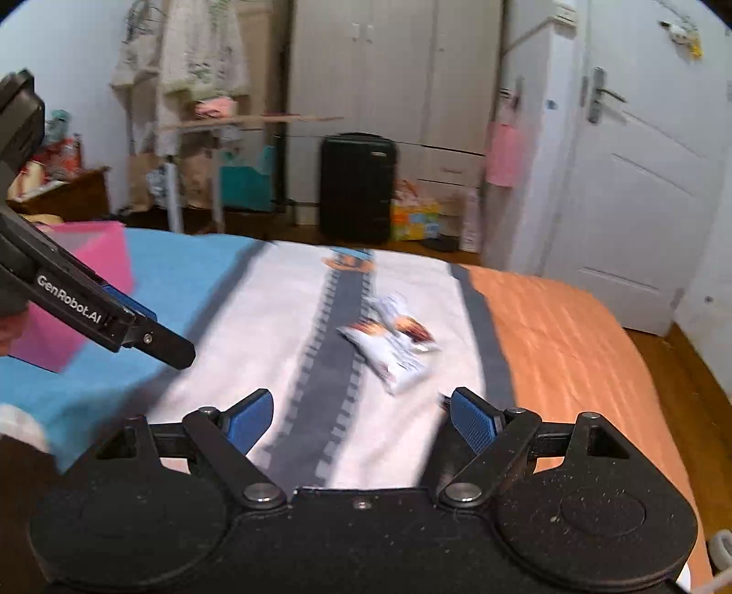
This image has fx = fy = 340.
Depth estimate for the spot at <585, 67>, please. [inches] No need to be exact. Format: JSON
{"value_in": 29}

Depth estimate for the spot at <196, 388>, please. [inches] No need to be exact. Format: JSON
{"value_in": 12}

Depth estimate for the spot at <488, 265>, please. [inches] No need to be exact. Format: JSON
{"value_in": 60}

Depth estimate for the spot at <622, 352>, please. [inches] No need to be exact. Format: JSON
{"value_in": 14}

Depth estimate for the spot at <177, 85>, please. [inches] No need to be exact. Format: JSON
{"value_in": 40}

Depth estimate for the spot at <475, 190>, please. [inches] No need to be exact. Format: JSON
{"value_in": 63}

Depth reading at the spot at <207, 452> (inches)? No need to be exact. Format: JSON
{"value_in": 3}

